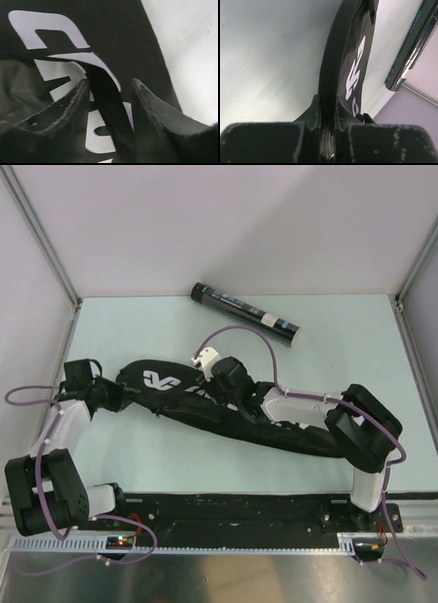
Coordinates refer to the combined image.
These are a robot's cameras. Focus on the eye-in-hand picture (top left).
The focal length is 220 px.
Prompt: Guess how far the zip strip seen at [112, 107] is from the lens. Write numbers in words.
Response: twenty-one centimetres

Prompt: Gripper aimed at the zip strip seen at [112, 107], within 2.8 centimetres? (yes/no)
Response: no

